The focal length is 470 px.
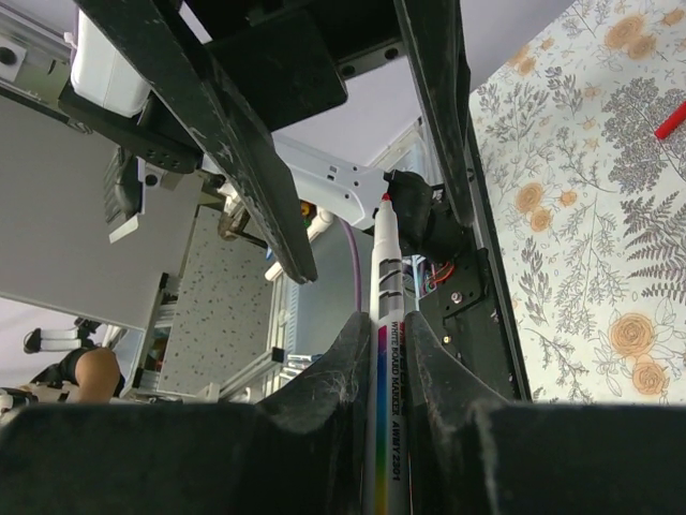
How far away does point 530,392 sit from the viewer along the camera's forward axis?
0.454m

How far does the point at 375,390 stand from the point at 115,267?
238.7cm

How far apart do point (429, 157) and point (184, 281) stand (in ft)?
6.233

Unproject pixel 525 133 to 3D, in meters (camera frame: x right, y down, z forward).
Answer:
(0.241, -0.163, 0.590)

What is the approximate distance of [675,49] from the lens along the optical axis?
449 millimetres

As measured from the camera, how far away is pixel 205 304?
238.5cm

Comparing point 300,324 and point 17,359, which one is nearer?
point 300,324

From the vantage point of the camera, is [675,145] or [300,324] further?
[300,324]

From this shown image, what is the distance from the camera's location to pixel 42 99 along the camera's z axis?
77.5 cm

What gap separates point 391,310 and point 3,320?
2.702 meters

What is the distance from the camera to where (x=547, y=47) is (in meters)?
0.615

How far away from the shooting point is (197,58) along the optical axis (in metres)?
0.152

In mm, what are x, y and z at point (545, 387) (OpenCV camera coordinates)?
(202, 130, 442)

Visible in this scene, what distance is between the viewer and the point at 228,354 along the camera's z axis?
2333mm

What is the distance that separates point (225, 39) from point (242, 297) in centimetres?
240.2

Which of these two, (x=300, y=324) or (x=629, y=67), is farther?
(x=300, y=324)

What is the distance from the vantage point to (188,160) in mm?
465

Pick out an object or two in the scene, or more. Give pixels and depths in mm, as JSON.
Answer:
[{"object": "marker", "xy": [386, 268], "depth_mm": 147}]
